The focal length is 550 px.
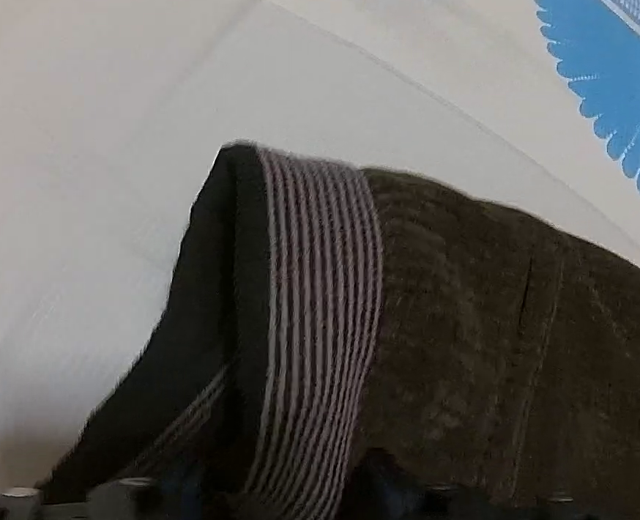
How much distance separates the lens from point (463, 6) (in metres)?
0.305

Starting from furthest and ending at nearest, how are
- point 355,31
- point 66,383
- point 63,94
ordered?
point 355,31, point 63,94, point 66,383

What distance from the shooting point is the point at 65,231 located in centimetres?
21.2

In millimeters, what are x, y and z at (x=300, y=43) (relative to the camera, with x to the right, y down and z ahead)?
(-9, -111, 266)

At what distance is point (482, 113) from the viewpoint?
0.283 metres

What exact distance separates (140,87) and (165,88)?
0.012m

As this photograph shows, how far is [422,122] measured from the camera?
27.0 cm

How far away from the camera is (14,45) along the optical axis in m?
0.229

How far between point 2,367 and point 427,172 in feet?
0.687

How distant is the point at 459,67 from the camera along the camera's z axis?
0.288 m

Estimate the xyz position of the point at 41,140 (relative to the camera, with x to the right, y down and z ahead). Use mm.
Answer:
(-123, -57, 220)

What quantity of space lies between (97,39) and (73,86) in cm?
2.9

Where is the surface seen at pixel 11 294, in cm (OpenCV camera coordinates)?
(-12.6, 1.1, 19.9)

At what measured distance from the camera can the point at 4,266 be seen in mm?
201

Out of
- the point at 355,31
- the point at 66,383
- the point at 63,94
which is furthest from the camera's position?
the point at 355,31

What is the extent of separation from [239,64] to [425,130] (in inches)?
3.82

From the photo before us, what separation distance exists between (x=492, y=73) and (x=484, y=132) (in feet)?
0.145

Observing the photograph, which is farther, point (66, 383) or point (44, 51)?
point (44, 51)

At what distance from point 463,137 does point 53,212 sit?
0.200 m

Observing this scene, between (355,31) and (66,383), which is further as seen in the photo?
(355,31)

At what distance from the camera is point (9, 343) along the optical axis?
194 mm

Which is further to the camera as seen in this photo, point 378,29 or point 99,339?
point 378,29

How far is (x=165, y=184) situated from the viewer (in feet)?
0.749
